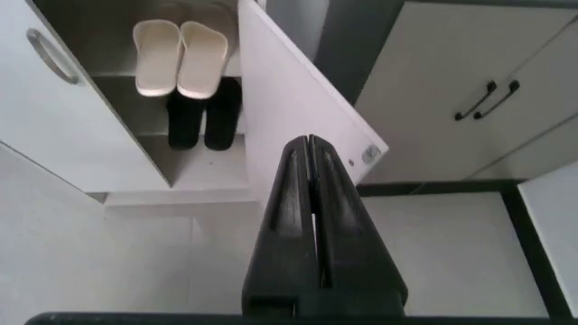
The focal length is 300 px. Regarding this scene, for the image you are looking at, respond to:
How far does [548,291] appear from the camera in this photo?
106.3 cm

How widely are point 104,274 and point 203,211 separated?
14.90 inches

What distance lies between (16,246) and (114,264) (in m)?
0.339

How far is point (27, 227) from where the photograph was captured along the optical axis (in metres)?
1.025

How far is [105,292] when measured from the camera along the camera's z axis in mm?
966

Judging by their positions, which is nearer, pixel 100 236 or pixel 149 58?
pixel 149 58

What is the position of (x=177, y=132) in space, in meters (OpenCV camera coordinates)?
(-0.291, -0.078, 0.791)

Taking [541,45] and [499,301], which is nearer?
[541,45]

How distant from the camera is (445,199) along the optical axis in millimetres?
1194

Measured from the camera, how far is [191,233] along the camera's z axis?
1.050 metres

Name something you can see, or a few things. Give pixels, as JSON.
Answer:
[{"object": "open door", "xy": [298, 99]}]

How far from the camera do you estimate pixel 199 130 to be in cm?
81.1

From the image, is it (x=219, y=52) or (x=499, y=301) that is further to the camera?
(x=499, y=301)

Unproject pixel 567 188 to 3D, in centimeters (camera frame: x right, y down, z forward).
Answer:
(98.2, 9.5, 100.9)

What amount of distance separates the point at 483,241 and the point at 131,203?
4.454 feet

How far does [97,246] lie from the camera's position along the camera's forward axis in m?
1.010

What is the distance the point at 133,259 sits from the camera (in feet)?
3.294

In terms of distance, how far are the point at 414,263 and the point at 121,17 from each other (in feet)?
3.887
